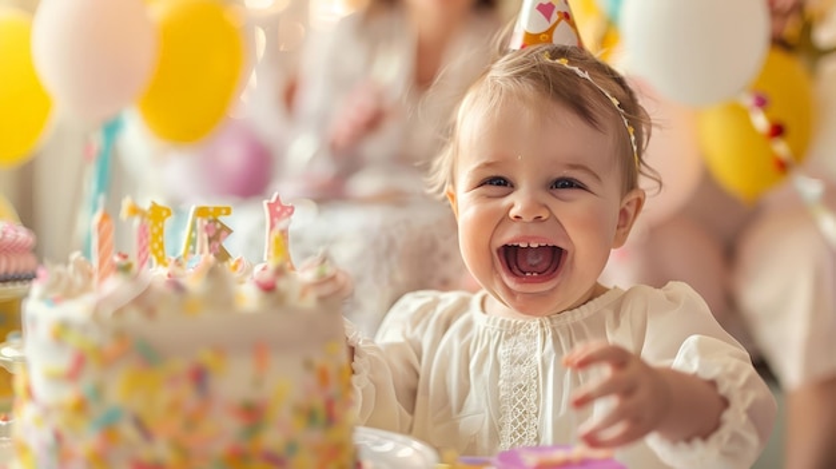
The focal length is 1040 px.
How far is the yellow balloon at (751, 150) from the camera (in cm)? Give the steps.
Endpoints: (708, 169), (811, 77)
Real size ≈ 32.9 cm
Size in the image = √((811 - 708)² + (169 - 77)²) = 138 px
Depth = focal length × real size / size in the image = 1040 × 32.9 / 138 = 247.9 cm
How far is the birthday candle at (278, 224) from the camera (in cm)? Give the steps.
Endpoints: (278, 193), (275, 261)
Real size ≈ 7.2 cm
Size in the image = √((278 - 275)² + (261 - 193)²) = 68 px
Depth = focal length × real size / size in the image = 1040 × 7.2 / 68 = 110.1 cm
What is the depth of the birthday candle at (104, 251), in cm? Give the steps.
Endpoints: (102, 209), (102, 282)
Real size ≈ 6.4 cm
Size in the image = 282 - 209 = 73 px
Depth = focal length × real size / size in the image = 1040 × 6.4 / 73 = 91.2 cm
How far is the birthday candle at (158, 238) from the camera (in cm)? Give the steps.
Endpoints: (160, 204), (155, 263)
Real size ≈ 6.3 cm
Size in the image = √((160 - 155)² + (263 - 204)²) = 59 px
Depth = focal length × real size / size in the image = 1040 × 6.3 / 59 = 111.1 cm
